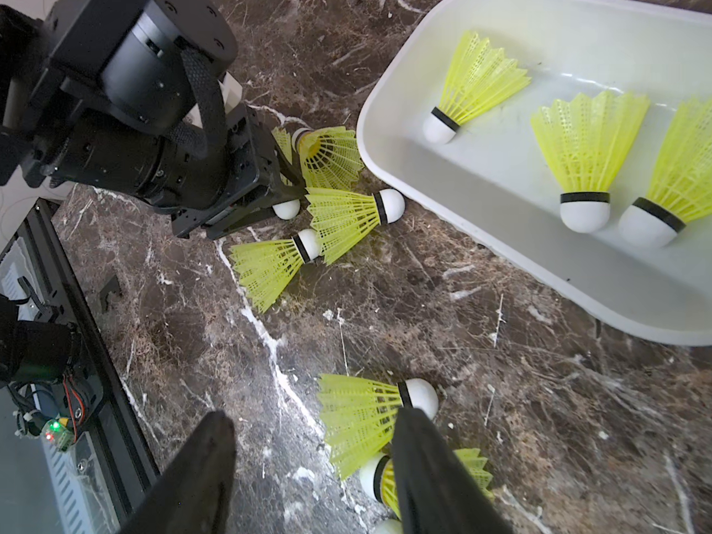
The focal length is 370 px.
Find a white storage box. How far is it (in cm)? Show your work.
Pixel: (707, 291)
Opposite edges: (580, 305), (634, 2)
Apparent size = sqrt((634 - 580)^2 + (305 - 2)^2) = 308 px
Physical size: about 17.4 cm
Distance = focal length * physical size / apparent size = 370 * 17.4 / 308 = 20.9 cm
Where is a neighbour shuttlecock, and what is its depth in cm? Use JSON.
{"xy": [361, 403], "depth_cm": 24.9}
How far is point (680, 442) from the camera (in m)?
0.202
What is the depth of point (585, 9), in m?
0.240
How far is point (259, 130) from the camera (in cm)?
28.6
